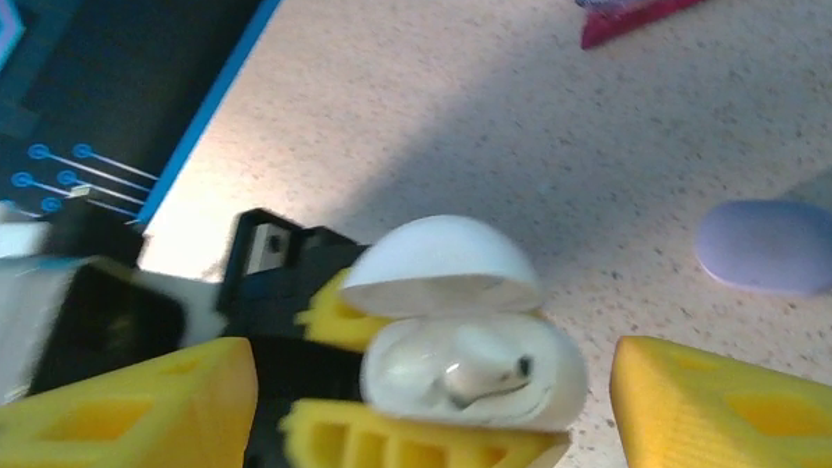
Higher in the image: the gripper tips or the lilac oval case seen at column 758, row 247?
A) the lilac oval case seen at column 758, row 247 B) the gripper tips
A

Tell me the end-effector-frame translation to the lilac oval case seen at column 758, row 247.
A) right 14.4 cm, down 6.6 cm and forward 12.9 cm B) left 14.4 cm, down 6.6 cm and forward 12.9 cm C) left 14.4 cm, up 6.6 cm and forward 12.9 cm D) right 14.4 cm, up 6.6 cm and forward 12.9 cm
A

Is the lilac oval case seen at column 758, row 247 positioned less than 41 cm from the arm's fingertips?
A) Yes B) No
A

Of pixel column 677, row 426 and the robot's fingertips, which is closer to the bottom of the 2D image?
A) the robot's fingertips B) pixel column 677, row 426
B

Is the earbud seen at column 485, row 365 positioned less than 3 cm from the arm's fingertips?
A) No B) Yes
B

